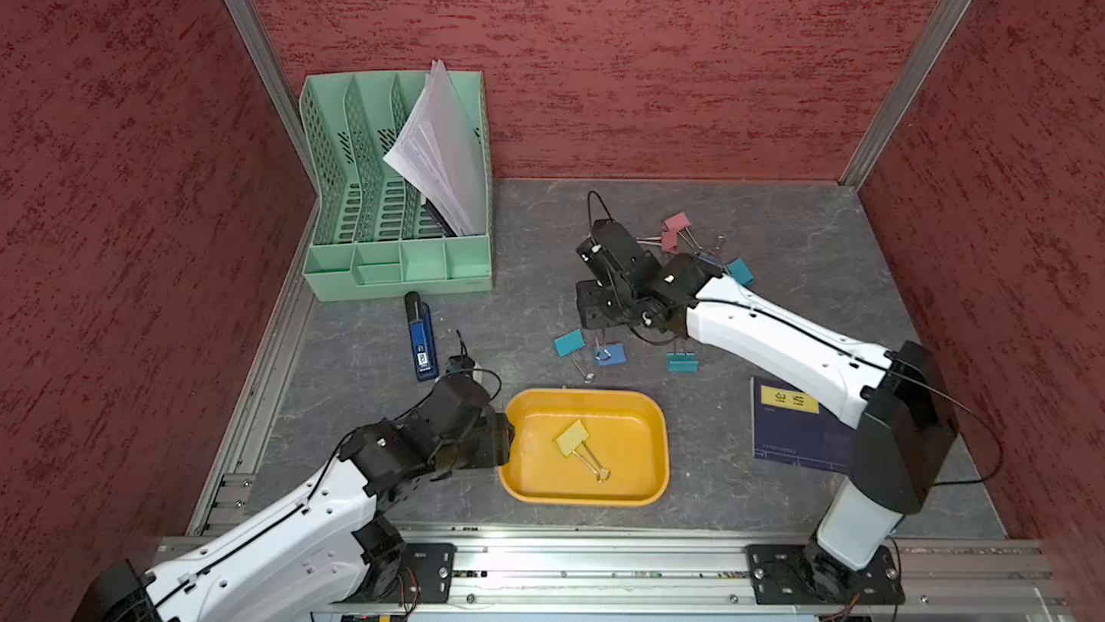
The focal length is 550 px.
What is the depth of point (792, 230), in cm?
114.8
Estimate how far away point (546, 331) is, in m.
1.000
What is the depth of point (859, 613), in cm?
72.4
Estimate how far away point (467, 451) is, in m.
0.700
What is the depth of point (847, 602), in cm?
67.4
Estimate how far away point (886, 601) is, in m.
0.733
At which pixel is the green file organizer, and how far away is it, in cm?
(373, 235), 112.0 cm
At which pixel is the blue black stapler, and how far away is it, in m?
(421, 325), 0.950 m
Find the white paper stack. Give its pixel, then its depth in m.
(437, 155), 0.951 m
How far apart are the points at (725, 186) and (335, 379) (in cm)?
87.9
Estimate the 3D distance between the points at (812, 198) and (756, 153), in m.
0.159
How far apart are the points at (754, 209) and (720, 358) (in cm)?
37.9
